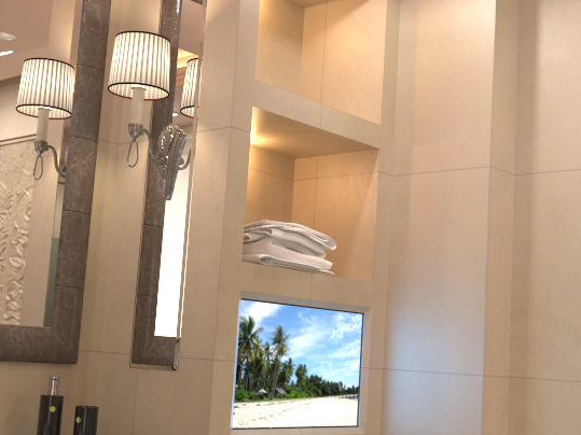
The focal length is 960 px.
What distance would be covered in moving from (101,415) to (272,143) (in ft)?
3.37

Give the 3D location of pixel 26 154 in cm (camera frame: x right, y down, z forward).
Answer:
(-75, -18, 270)

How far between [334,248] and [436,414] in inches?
23.6

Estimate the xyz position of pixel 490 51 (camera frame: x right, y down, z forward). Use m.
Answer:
(0.63, -0.53, 3.01)

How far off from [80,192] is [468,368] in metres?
1.28

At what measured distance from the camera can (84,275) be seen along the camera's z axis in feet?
9.24

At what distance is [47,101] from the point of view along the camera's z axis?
2.77 meters

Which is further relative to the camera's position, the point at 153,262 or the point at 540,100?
the point at 540,100

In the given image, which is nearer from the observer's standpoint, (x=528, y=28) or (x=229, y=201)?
(x=229, y=201)

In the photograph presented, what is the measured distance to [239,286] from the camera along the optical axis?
8.66 ft

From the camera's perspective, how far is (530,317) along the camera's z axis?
2949 mm

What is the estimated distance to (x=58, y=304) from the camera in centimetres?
274

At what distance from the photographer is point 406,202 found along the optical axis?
10.3 ft

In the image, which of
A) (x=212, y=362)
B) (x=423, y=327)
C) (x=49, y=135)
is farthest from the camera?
(x=423, y=327)

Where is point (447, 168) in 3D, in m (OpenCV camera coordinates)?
(0.50, -0.16, 3.06)

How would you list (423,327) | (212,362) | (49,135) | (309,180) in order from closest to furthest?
(212,362), (49,135), (423,327), (309,180)

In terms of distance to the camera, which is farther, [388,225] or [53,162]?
[388,225]

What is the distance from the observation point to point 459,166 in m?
3.03

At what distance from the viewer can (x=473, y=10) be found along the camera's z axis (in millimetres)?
3080

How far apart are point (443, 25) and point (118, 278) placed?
4.39 feet

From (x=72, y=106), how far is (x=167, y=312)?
681mm

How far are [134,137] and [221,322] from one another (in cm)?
58

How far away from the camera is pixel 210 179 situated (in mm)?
2669
